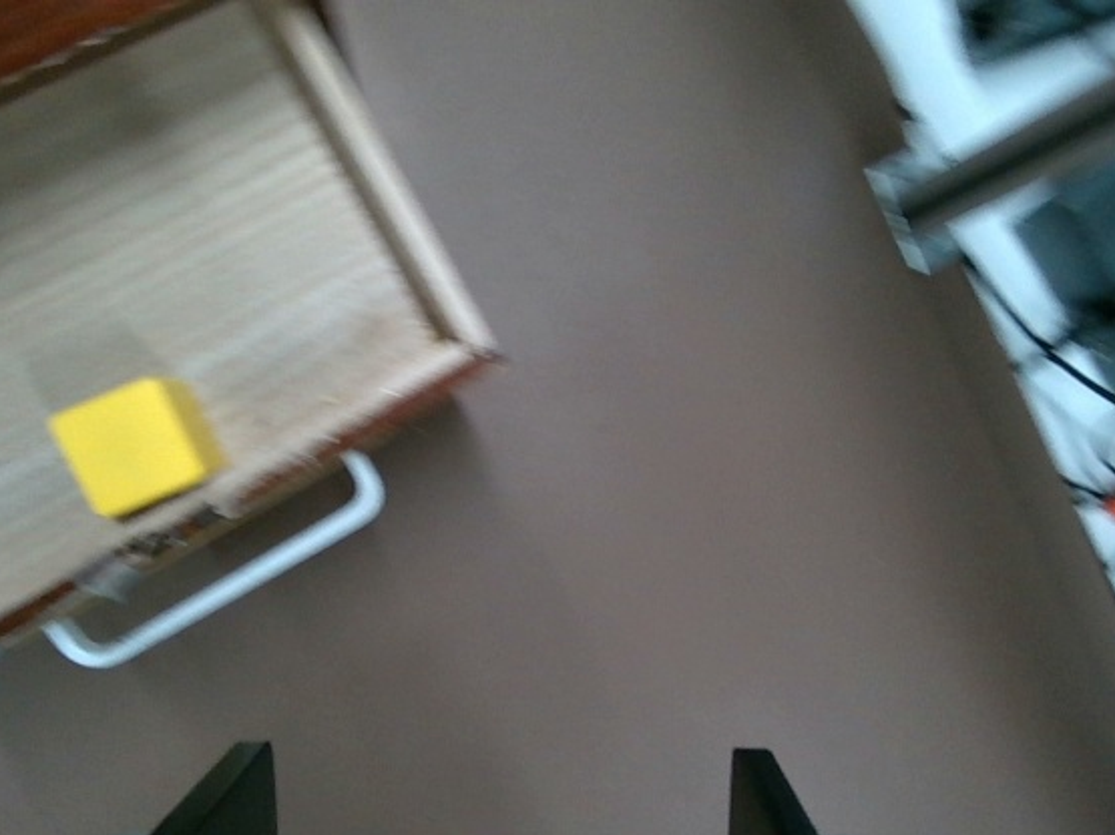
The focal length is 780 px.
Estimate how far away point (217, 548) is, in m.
0.498
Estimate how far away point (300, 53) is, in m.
0.345
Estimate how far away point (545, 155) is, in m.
0.519
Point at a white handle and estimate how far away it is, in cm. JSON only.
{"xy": [95, 653], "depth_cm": 47.3}
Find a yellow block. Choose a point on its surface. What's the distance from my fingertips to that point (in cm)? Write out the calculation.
Where the fingertips would meet: pixel (510, 767), depth: about 16.4 cm
Yellow block: pixel (139, 442), depth: about 32.6 cm
Forward = object depth - fingertip depth = 32.6 - 16.4 = 16.2 cm
Right of the fingertips: about -16.7 cm
Down from the fingertips: about -7.8 cm
Total distance = sqrt(forward^2 + right^2 + down^2) = sqrt(16.2^2 + (-16.7)^2 + (-7.8)^2) = 24.5 cm
